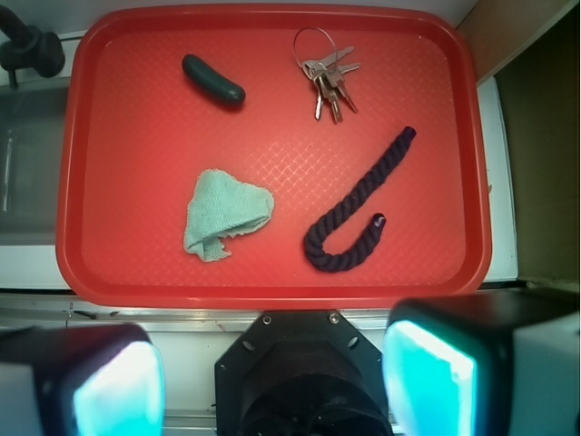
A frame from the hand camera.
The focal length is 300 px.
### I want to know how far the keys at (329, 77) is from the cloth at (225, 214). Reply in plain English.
From the keys at (329, 77) to the cloth at (225, 214) it is 181 millimeters.

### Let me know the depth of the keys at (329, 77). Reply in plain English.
The z-distance from the camera to the keys at (329, 77) is 311 millimeters.

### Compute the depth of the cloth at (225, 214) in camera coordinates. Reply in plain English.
The camera sees the cloth at (225, 214) at a depth of 284 millimeters.

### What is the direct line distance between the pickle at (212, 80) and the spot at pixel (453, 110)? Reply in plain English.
A string stretched from the pickle at (212, 80) to the spot at pixel (453, 110) would measure 260 millimeters.

